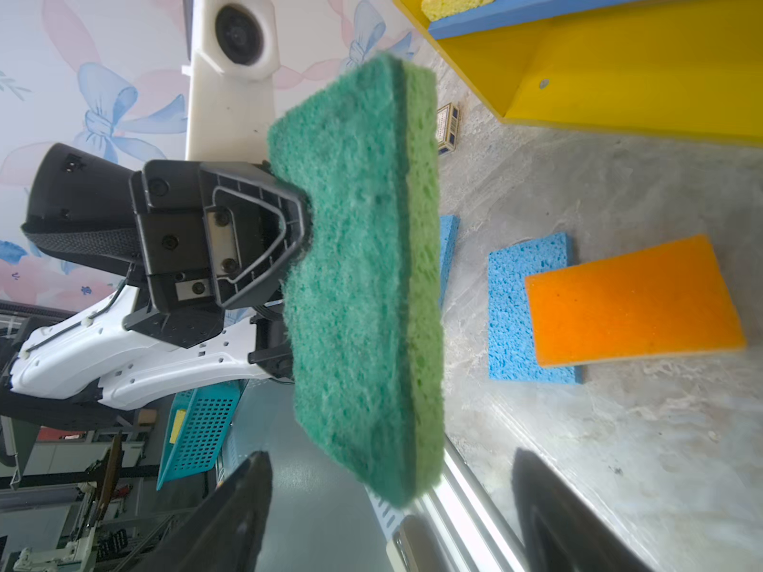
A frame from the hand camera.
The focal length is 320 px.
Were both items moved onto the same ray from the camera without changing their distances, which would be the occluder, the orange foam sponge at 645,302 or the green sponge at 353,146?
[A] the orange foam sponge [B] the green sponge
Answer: [B]
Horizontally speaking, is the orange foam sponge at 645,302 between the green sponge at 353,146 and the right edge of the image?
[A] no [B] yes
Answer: [B]
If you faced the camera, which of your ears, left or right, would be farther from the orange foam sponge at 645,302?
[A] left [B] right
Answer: [B]
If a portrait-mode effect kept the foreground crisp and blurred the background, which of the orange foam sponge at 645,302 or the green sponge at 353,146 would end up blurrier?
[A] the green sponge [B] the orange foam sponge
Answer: [B]
